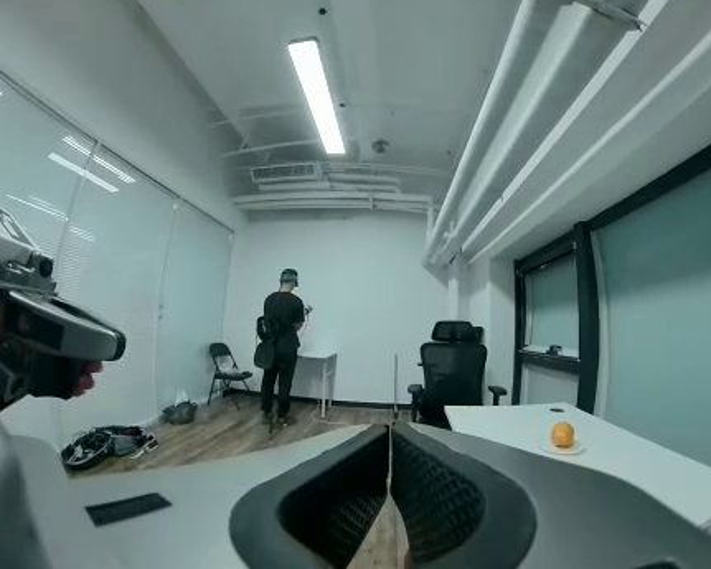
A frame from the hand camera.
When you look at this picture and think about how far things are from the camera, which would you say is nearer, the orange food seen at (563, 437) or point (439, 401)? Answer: The orange food seen at (563, 437)
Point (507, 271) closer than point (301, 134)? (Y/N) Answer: Y
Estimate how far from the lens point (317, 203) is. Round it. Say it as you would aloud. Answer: Three hundred thirty-four centimetres
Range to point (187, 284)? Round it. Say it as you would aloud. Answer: Two hundred seventy-two centimetres
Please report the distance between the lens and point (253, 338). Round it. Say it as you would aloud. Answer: Three hundred forty-two centimetres
